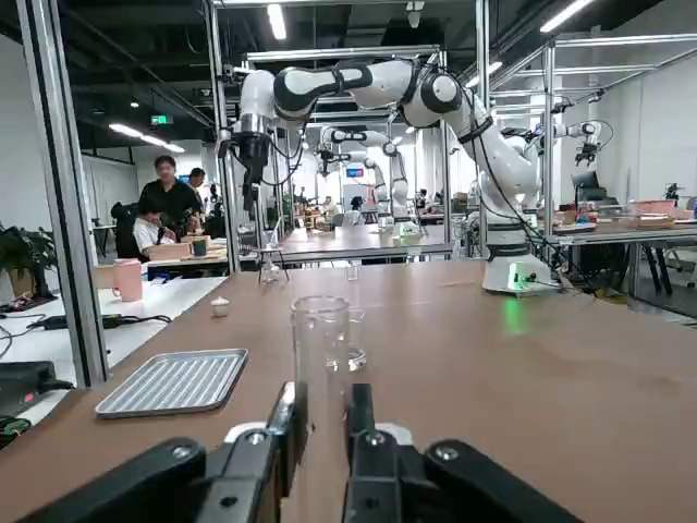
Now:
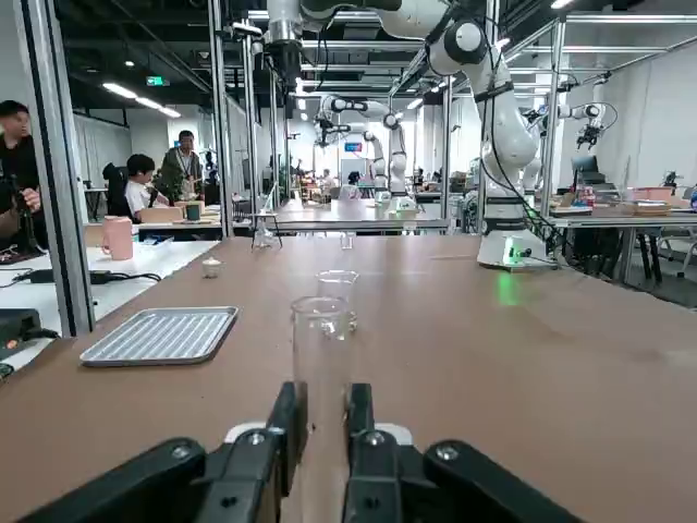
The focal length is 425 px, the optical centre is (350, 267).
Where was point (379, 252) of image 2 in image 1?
[385, 281]
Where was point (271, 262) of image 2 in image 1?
[278, 297]
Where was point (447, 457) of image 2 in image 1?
on the gripper
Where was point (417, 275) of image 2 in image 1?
[423, 305]
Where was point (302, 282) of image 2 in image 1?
hidden
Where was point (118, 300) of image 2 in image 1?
[130, 345]
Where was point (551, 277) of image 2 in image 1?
[557, 301]
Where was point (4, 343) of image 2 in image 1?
[21, 397]
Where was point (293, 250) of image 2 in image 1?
[300, 283]
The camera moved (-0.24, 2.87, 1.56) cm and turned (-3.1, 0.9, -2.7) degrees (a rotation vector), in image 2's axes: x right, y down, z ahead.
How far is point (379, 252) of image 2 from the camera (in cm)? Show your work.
In image 1: (385, 281)
Lens distortion: small
Without the rotation = (385, 281) rotated by (3.1, -0.9, 2.7) degrees = (378, 259)
Parallax in y = 259 - 252 = 7 px, too small to triangulate
Depth by eye ≈ 152.7 cm
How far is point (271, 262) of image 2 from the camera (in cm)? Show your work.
In image 1: (278, 297)
Lens distortion: small
Without the rotation = (278, 297) rotated by (3.1, -0.9, 2.7) degrees = (270, 270)
Parallax in y = 270 - 262 = 8 px, too small to triangulate
Depth by eye ≈ 137.1 cm
